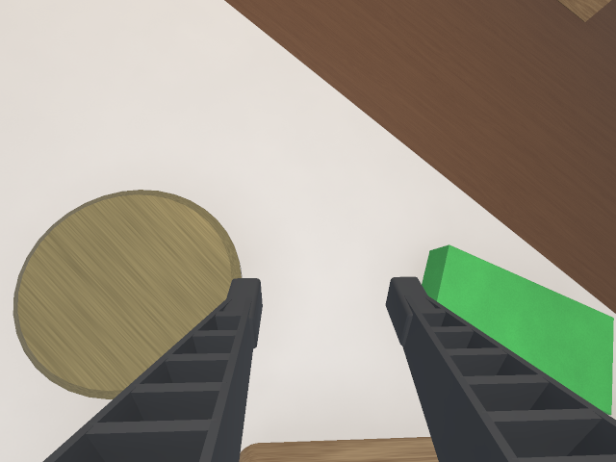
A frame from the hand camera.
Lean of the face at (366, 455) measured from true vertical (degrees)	0 deg
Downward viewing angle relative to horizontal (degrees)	72 deg
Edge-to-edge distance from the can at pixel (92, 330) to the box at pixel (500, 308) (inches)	3.9 inches
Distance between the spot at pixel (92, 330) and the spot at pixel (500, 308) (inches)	7.8 inches
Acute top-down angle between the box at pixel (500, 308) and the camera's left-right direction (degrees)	21 deg
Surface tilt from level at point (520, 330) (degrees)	0 deg
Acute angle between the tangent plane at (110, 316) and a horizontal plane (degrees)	0 deg
